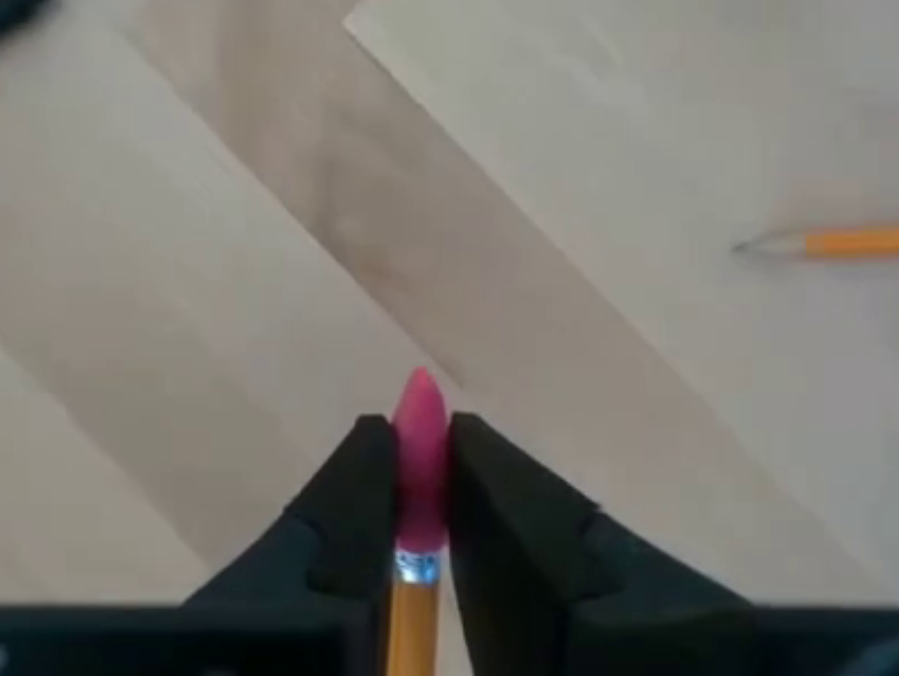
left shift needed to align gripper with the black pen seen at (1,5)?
yes
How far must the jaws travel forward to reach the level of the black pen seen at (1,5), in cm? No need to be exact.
Looking down the gripper's axis, the fingertips are behind the black pen seen at (1,5) by 14 cm.
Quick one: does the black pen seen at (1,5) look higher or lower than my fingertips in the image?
The black pen seen at (1,5) is higher in the image.
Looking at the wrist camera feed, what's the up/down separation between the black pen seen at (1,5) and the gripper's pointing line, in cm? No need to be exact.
Aligning the fingers with the black pen seen at (1,5), as seen in the wrist camera, takes a vertical move of 7 cm up.
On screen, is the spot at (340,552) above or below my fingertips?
In the picture, the spot at (340,552) is below the fingertips.
